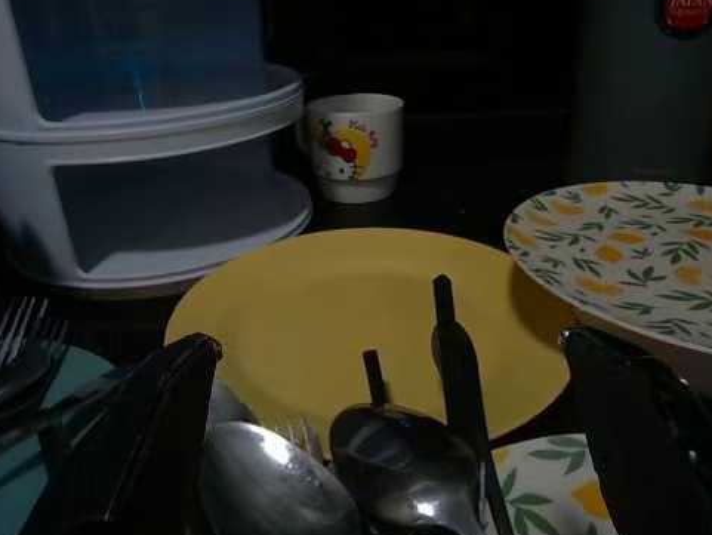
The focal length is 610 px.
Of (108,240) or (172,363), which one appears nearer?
(172,363)

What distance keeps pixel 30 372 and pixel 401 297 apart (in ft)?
0.702

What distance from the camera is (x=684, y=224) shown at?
34.8 centimetres

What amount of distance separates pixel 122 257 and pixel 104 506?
38.0 cm

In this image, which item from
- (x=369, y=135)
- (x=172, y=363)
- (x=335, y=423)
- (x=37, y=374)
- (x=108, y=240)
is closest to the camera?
(x=172, y=363)

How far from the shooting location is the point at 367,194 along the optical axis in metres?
0.536

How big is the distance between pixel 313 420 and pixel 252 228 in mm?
208

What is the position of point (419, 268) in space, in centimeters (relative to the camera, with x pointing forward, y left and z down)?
(41.2, -4.4, 0.1)

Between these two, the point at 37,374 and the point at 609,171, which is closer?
the point at 37,374

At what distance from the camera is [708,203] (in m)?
0.368

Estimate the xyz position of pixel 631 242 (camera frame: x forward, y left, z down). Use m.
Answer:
(0.332, -0.152, -0.014)

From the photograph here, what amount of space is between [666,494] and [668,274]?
25.1cm

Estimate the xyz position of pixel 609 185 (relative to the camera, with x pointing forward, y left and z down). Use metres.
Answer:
(0.388, -0.165, -0.053)

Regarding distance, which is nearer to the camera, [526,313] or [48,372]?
[48,372]

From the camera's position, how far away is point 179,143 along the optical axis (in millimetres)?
363

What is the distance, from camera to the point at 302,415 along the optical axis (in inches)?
11.29

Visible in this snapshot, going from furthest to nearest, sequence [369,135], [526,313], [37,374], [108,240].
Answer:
[369,135], [108,240], [526,313], [37,374]

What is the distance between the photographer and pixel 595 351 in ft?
0.325

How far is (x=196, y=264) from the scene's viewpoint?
0.413 m

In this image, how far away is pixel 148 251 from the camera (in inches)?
16.84

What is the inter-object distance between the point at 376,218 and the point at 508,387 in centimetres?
24.5

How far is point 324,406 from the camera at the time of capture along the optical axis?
11.73 inches

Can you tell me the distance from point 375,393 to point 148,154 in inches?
7.98
